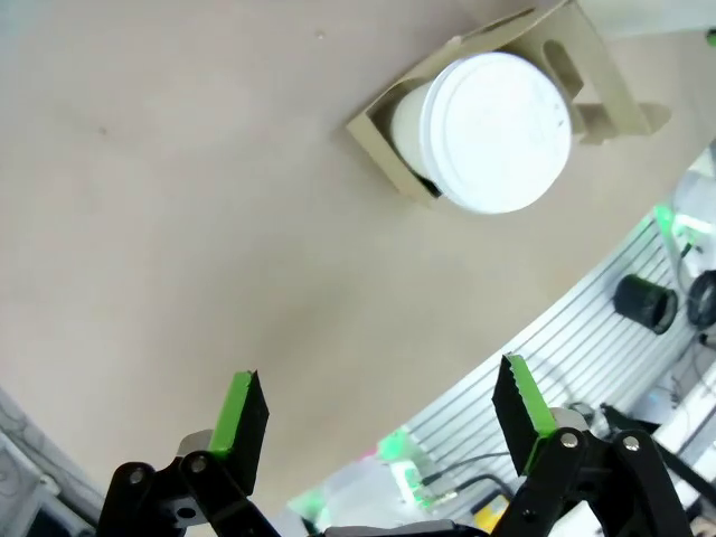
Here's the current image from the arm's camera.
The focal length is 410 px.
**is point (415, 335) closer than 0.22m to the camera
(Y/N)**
N.

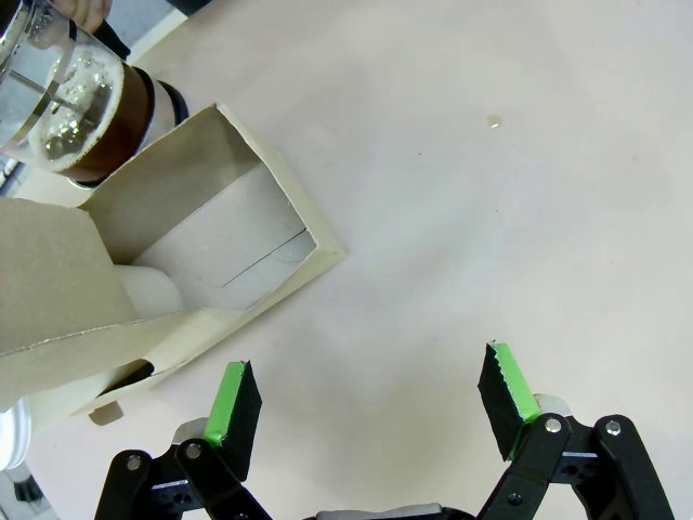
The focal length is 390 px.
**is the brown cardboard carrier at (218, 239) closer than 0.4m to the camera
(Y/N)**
Y.

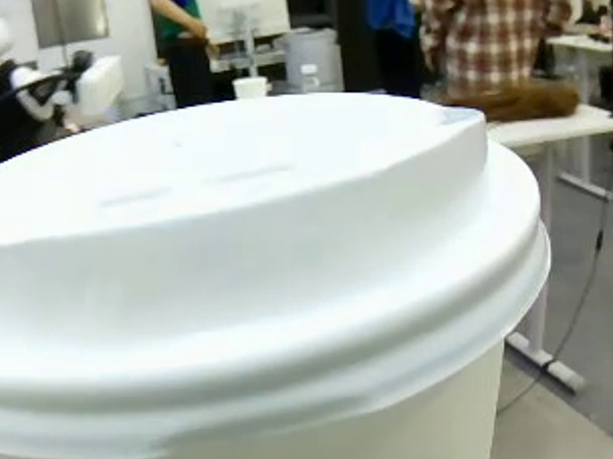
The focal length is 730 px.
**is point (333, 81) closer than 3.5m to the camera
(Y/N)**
N.

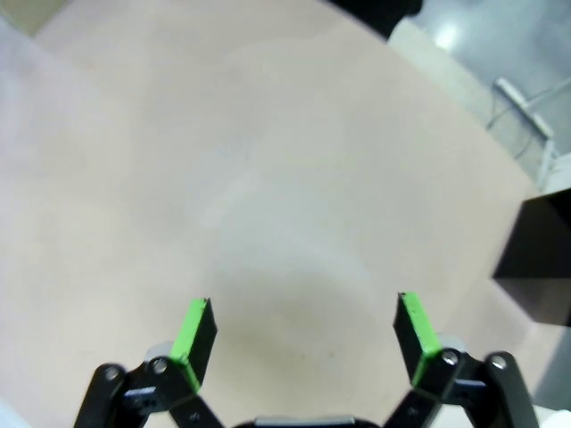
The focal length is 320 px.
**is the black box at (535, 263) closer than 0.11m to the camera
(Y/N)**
N.

